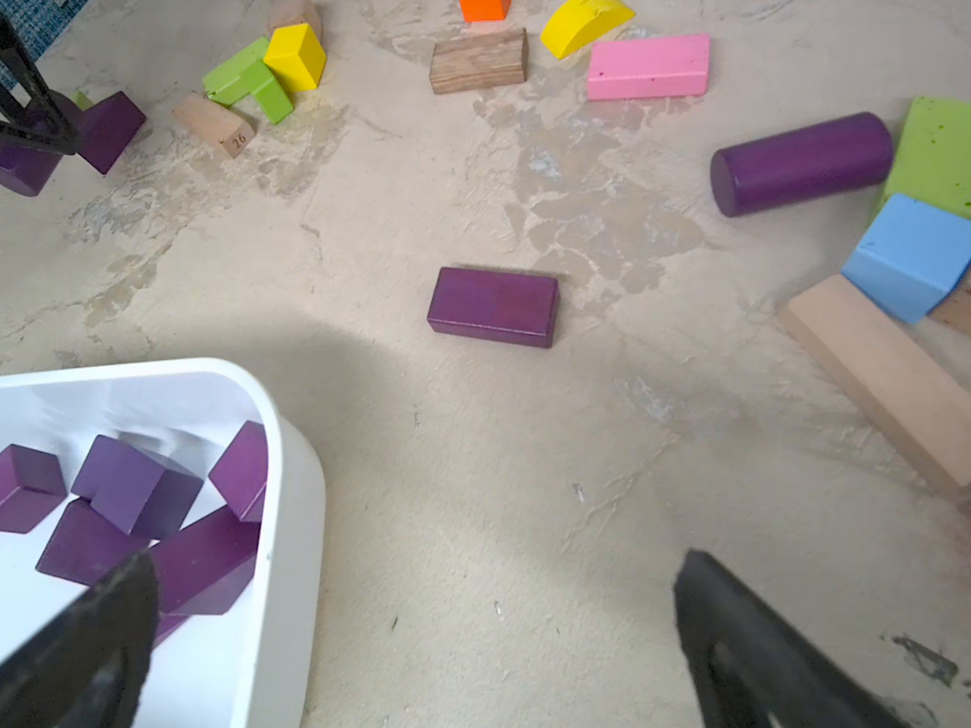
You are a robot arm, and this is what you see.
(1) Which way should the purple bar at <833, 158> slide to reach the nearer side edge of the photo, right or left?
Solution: Right
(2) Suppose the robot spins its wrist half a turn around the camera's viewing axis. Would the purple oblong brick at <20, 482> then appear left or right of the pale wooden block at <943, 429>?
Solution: Right
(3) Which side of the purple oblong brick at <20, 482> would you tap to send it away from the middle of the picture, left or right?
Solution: Right
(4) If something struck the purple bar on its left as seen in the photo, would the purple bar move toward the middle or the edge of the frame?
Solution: The edge
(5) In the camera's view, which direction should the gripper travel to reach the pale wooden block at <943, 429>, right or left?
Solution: Right
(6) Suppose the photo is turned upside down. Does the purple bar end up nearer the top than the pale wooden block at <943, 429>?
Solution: No
